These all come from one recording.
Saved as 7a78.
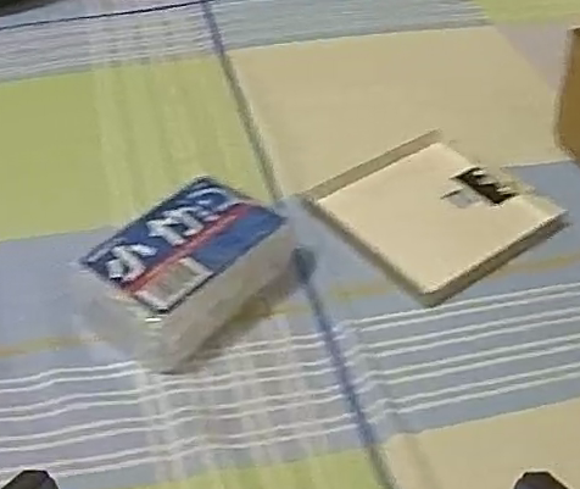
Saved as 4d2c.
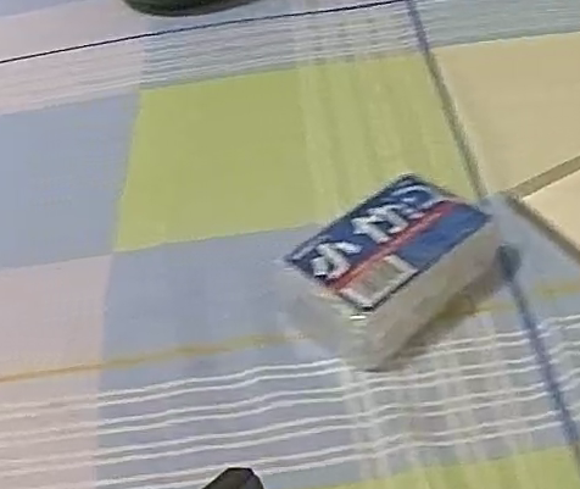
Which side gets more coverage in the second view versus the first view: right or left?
left
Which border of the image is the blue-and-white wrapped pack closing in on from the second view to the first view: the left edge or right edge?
left edge
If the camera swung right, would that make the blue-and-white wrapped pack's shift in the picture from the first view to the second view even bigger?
no
